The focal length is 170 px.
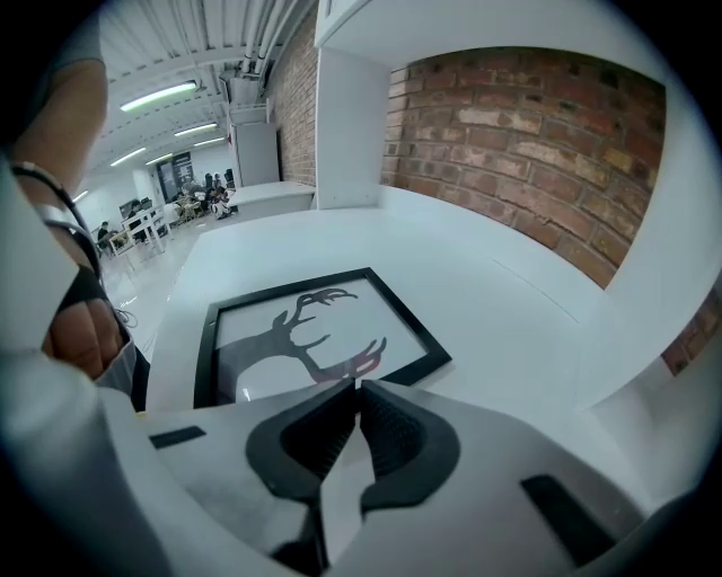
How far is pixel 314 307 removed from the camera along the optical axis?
177mm

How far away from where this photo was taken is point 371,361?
135mm

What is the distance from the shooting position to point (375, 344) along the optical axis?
5.84 inches

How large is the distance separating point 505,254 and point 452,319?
26.9 centimetres

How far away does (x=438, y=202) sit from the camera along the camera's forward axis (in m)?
0.40

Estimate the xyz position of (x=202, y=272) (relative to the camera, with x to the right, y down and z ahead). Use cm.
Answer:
(-25.7, -3.5, 21.8)

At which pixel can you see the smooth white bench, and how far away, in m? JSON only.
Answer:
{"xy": [485, 299], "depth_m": 0.216}

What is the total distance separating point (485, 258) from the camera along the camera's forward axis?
32.4 cm

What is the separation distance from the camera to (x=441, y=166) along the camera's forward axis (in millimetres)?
416

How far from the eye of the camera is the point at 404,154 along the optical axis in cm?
50.2

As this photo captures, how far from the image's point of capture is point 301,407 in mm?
65

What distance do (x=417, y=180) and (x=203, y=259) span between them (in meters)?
0.64

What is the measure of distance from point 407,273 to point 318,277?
12.8 centimetres

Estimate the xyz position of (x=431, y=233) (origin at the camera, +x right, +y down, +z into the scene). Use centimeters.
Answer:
(18.1, -15.2, 40.0)

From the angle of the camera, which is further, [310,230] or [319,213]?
[319,213]

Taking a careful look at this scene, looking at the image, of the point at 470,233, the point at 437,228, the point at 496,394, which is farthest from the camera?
the point at 437,228

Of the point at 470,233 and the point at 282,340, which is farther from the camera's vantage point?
the point at 470,233

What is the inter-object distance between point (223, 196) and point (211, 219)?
514 millimetres
